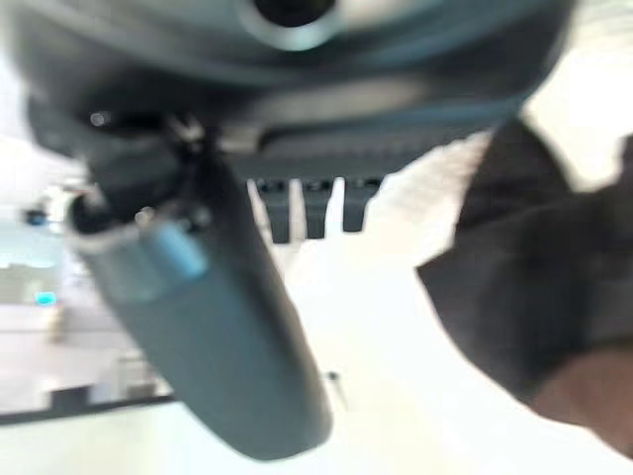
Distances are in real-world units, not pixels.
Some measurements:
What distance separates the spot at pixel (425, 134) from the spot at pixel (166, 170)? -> about 5.7 centimeters
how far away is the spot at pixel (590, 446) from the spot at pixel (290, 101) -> about 31.1 centimeters
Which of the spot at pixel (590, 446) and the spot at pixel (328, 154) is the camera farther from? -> the spot at pixel (590, 446)
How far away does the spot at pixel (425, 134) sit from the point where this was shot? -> about 6.8 centimeters
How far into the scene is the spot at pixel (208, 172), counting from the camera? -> about 6.4 centimeters
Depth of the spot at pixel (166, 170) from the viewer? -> about 6.2 centimeters
